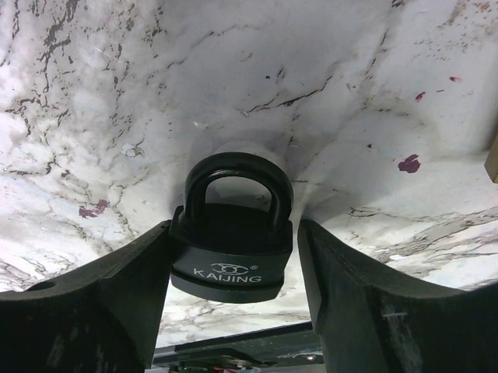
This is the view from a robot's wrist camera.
Measured at the fingertips, my distance to the black padlock is one inch.
